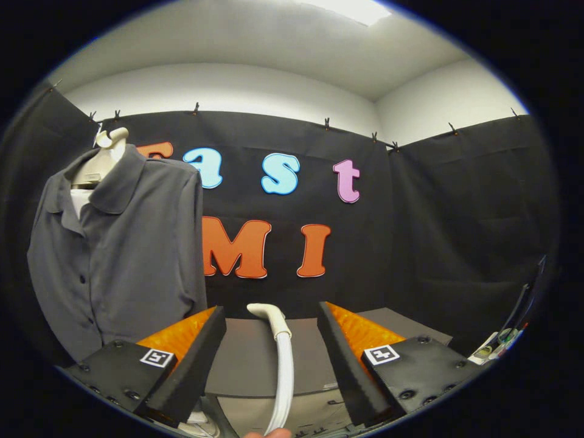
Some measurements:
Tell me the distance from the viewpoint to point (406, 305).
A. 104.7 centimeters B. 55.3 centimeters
A
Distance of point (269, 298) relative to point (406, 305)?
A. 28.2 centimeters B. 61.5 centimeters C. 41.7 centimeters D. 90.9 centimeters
D
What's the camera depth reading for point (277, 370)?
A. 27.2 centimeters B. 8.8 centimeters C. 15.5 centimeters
A
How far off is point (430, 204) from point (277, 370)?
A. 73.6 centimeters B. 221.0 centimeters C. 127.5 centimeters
C
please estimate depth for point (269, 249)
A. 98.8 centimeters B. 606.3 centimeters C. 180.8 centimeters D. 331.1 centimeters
A
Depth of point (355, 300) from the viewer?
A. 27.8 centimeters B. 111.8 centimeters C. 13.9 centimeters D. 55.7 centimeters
B
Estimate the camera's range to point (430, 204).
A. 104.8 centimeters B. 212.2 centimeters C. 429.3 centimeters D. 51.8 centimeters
A
